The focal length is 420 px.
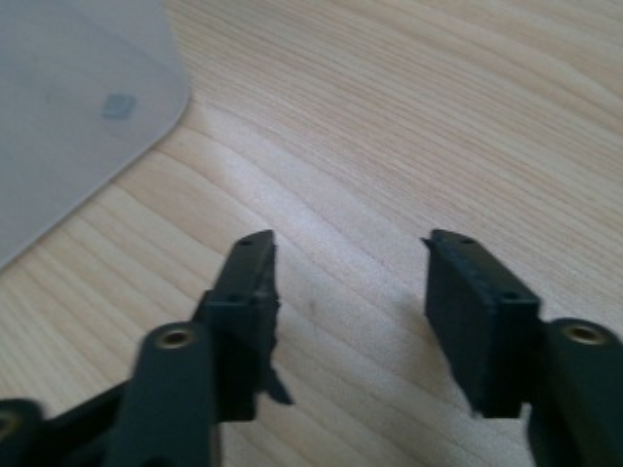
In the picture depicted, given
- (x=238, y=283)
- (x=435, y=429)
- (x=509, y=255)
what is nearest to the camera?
(x=238, y=283)

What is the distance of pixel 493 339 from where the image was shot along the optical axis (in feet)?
0.220

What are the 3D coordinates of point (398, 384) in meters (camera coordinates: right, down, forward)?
(0.021, 0.037, 0.104)

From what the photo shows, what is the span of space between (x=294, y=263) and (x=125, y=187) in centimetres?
6.3

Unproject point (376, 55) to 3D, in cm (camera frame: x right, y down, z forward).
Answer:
(2.6, -7.0, 16.5)

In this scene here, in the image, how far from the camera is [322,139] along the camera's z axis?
0.476ft

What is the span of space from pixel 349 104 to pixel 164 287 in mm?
89

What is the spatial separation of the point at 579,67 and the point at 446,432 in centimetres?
14.1

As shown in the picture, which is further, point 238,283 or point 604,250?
point 604,250

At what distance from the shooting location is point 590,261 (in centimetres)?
11.7

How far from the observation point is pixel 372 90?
15.5 cm

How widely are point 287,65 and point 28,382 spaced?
13.4cm

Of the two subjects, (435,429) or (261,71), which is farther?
(261,71)

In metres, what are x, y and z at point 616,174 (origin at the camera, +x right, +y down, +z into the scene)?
(0.096, -0.019, 0.131)

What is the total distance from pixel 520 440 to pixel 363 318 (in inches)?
1.80

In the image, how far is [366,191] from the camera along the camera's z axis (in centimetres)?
13.3

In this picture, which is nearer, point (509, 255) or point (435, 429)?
point (435, 429)

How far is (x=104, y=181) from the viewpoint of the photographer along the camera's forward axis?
0.454 feet

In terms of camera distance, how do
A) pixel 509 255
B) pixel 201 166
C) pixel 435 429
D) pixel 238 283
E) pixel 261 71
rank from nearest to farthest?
1. pixel 238 283
2. pixel 435 429
3. pixel 509 255
4. pixel 201 166
5. pixel 261 71

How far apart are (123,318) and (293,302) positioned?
0.047m

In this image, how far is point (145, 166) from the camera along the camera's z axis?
0.143 meters

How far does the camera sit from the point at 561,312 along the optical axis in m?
0.111

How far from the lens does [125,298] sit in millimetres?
119
